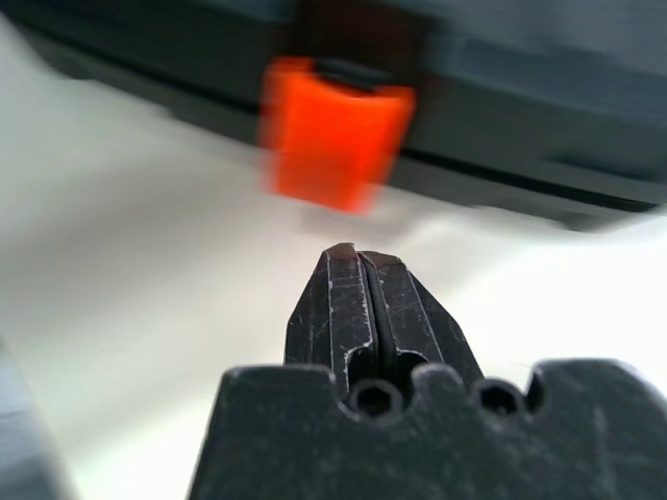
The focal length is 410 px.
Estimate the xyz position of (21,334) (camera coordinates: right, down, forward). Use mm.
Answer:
(-88, 25, 117)

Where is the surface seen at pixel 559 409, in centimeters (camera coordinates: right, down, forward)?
(2.7, 1.9, 4.8)

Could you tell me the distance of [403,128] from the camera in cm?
10.4

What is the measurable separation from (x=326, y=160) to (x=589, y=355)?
0.378 ft

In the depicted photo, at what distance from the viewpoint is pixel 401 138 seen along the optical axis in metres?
0.107

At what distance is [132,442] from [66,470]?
0.69 inches

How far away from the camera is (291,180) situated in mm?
111

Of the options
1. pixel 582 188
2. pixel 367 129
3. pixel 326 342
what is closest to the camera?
pixel 326 342

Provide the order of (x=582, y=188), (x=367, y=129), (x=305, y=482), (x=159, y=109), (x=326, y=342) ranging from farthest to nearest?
1. (x=159, y=109)
2. (x=582, y=188)
3. (x=367, y=129)
4. (x=326, y=342)
5. (x=305, y=482)

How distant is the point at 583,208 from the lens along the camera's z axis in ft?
0.421

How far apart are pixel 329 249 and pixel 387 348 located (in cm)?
3.3

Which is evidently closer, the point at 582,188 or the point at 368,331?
the point at 368,331

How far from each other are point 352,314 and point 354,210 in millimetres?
50

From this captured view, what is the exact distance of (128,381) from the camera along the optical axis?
11.6cm

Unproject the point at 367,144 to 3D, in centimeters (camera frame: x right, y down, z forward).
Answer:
(0.9, -2.5, 9.8)

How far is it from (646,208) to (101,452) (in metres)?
0.176

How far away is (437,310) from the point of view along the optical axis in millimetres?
72

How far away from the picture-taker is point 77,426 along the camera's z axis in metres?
0.111

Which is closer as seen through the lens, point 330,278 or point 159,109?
point 330,278

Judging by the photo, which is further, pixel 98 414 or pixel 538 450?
pixel 98 414

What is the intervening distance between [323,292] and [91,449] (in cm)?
8.6

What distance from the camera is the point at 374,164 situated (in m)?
0.104

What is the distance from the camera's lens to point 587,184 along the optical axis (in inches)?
4.71
